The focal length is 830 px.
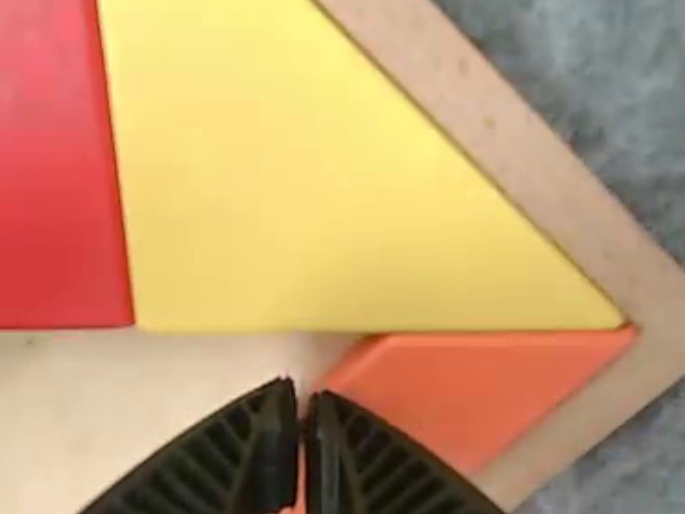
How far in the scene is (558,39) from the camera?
111mm

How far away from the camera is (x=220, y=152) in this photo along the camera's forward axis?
108 mm

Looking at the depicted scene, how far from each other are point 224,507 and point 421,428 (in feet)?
0.115

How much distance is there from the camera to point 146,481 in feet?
0.333

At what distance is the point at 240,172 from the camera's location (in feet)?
0.358

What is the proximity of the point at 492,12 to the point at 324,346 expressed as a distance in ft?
0.174

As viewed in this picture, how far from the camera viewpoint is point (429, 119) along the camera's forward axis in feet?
0.352

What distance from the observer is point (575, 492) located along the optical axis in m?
0.135

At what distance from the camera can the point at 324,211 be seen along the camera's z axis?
0.365 feet

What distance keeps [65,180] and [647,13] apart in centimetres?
7.9

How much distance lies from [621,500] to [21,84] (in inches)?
4.32

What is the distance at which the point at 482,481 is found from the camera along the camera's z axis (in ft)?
0.415

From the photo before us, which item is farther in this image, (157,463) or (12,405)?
(12,405)

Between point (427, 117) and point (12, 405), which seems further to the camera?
point (12, 405)

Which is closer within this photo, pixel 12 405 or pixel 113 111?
pixel 113 111

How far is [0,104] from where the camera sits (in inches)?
4.15

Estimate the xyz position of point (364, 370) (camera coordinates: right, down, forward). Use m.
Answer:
(0.003, 0.016, 0.120)

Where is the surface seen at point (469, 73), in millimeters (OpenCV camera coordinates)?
(16, -23, 105)

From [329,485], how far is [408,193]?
0.040 m

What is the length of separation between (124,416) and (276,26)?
0.214ft

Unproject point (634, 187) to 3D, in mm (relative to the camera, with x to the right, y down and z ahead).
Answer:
(41, -10, 117)
